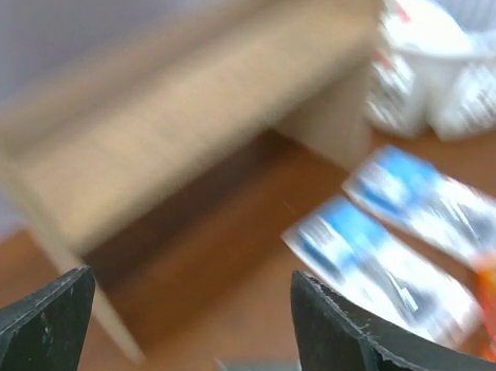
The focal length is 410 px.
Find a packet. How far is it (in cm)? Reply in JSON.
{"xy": [344, 244], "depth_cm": 48.4}
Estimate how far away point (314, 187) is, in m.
0.574
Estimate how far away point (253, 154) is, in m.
0.630
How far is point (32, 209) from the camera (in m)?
0.269
